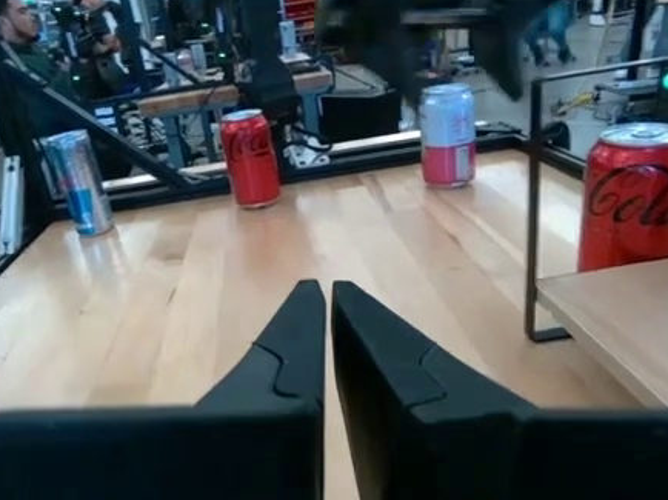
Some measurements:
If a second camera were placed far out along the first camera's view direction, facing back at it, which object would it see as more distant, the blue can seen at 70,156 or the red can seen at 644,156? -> the red can
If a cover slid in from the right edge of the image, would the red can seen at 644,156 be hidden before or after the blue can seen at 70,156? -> before
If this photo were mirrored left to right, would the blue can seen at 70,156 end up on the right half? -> yes
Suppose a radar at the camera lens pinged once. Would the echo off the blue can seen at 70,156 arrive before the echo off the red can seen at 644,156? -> no
